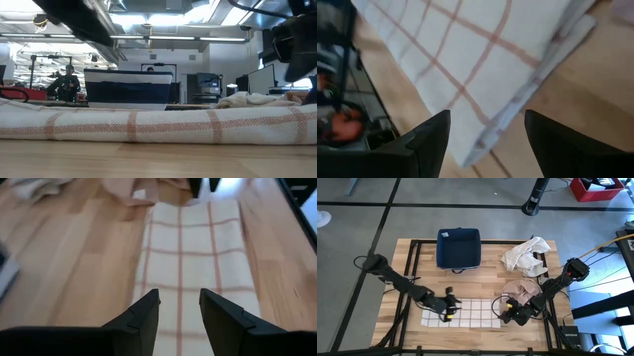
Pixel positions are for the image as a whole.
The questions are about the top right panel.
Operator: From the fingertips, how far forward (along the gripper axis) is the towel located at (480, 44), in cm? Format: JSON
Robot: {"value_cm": 7.4}
